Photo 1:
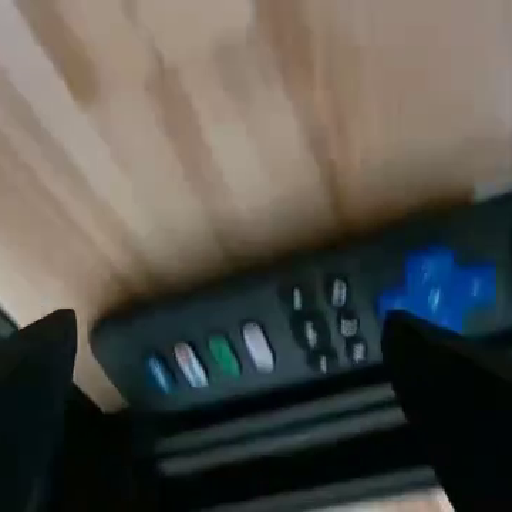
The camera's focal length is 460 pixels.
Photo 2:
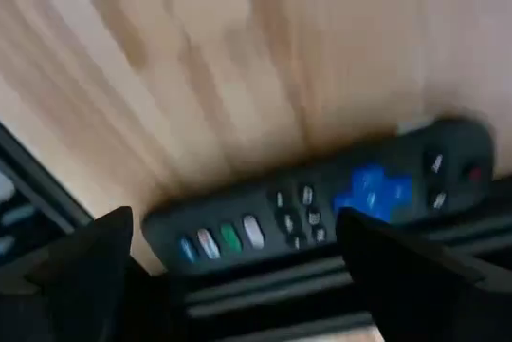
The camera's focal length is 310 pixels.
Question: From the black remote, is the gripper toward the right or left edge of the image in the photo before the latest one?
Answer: left

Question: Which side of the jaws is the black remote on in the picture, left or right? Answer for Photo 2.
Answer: right

